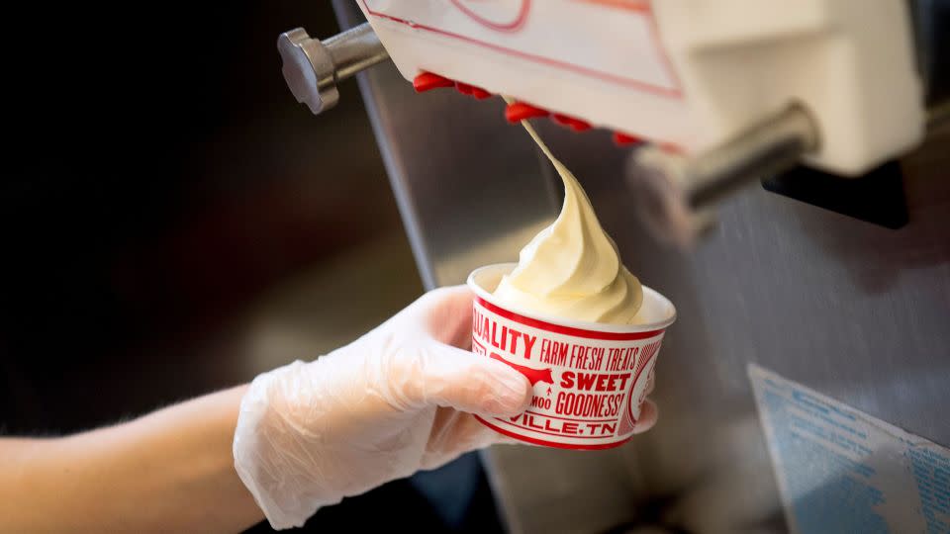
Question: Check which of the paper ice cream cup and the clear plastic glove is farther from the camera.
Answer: the clear plastic glove

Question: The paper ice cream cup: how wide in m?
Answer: 0.085 m

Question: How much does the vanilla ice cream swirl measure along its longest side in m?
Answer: 0.096 m

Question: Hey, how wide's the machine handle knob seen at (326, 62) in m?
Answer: 0.036 m

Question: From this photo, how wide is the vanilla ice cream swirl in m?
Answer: 0.059 m

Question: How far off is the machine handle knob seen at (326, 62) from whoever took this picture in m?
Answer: 0.645 m

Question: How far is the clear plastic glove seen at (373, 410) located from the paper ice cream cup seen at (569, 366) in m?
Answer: 0.140 m

